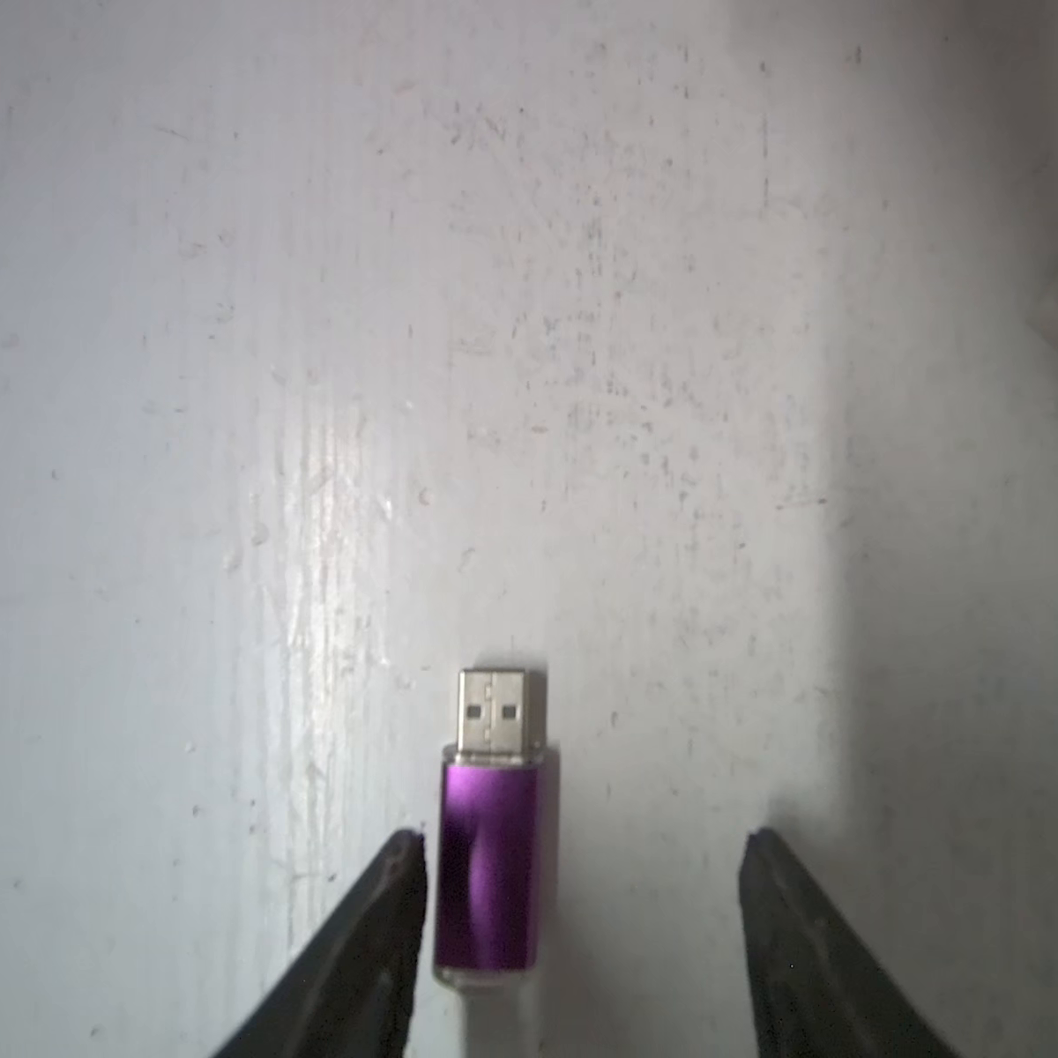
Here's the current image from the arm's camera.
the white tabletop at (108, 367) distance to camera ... 4.5 in
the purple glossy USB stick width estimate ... 0.7 in
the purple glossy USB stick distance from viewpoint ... 3.9 in
